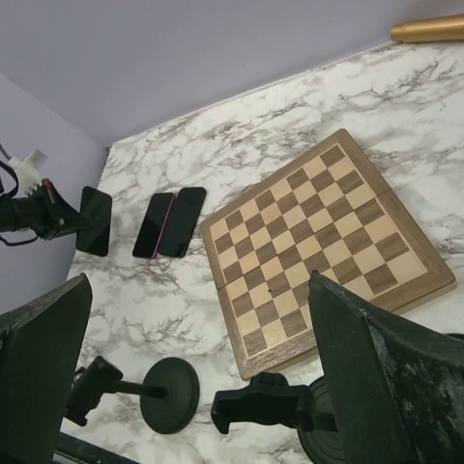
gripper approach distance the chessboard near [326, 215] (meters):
0.28
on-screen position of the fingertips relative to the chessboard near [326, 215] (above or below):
below
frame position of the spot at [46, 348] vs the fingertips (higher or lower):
lower
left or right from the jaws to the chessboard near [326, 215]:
right
